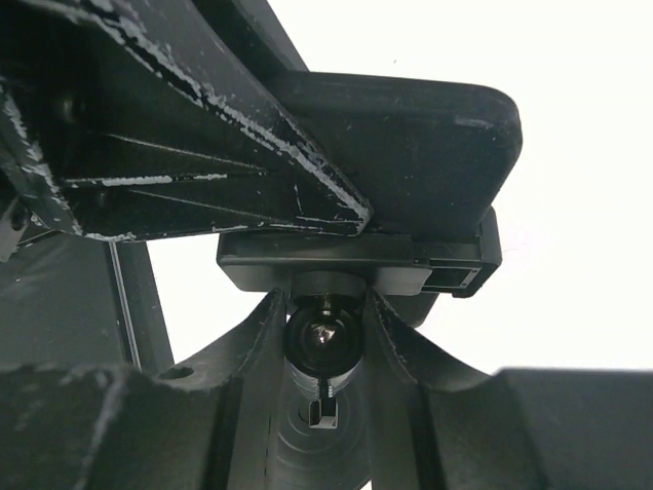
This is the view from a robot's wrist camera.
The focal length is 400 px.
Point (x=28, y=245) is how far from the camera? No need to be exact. 367 mm.
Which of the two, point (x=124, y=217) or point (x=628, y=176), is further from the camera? Point (x=628, y=176).
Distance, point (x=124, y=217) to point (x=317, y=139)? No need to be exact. 57 mm.
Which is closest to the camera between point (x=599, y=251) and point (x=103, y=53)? Point (x=103, y=53).
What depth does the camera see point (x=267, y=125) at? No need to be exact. 89 mm.
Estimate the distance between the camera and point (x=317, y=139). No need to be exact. 103 mm.
